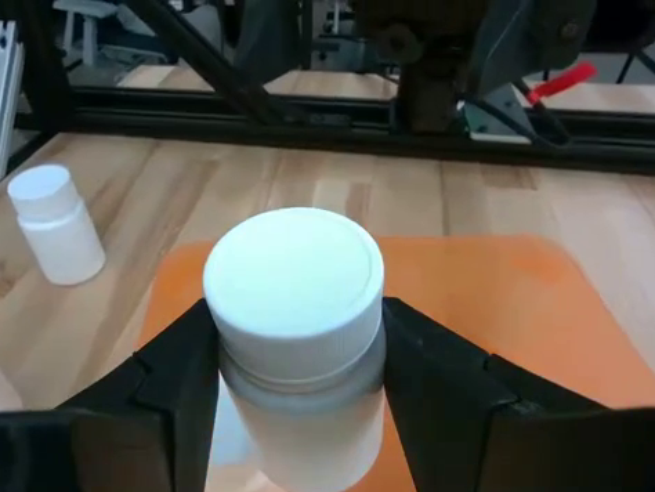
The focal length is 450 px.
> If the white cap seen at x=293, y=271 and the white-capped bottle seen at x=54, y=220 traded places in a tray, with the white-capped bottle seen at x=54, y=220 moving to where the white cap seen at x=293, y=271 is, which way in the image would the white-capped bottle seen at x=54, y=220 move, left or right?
right
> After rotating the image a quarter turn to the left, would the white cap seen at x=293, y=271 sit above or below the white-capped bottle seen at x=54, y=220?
above
